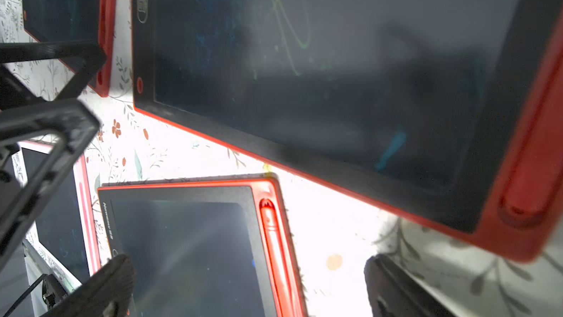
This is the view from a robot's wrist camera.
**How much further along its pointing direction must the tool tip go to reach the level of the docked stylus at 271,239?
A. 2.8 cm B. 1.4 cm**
A

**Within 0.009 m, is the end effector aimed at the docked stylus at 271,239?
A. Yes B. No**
B

